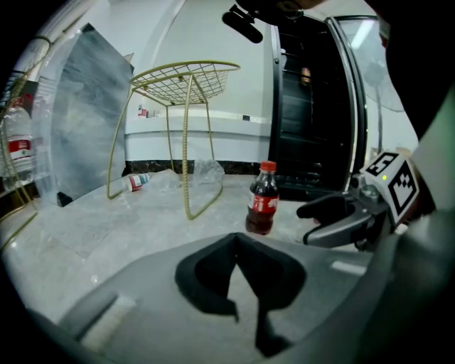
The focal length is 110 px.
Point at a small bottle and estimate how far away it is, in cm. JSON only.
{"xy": [263, 202], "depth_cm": 18.2}
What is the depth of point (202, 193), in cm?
40.7
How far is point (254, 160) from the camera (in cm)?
73.3
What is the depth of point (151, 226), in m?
0.20
